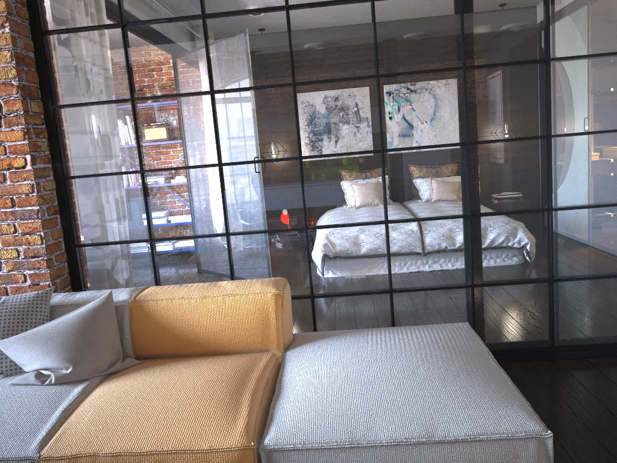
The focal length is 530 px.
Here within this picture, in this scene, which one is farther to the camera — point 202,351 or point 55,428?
point 202,351

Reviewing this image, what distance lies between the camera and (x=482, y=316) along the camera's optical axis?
288 centimetres

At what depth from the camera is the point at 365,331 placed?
2.47m

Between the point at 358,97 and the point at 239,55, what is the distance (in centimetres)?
64

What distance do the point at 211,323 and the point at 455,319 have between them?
134 centimetres

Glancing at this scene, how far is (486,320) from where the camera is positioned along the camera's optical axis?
9.44 feet

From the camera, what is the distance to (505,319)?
2872 mm

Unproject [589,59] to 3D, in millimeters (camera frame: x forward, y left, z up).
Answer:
(2639, -1388, 864)

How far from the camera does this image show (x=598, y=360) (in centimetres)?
283

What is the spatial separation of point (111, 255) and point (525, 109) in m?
2.31

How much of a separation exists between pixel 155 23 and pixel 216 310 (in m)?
1.50

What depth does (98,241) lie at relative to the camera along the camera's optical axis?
293 cm

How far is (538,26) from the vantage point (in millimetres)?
2628

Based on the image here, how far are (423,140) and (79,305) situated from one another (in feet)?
6.07

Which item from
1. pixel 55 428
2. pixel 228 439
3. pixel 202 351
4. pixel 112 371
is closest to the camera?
pixel 228 439

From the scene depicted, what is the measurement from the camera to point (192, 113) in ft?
9.15

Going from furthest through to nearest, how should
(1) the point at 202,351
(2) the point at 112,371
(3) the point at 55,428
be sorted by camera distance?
(1) the point at 202,351 > (2) the point at 112,371 > (3) the point at 55,428

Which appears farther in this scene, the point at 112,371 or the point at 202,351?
the point at 202,351

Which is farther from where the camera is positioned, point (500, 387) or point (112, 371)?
point (112, 371)

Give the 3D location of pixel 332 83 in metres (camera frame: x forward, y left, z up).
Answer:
(2.73, -0.12, 0.77)

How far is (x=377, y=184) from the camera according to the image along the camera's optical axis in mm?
2794

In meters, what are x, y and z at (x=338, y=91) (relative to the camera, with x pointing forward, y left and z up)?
(2.73, -0.15, 0.73)

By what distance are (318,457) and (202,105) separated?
1.87 metres
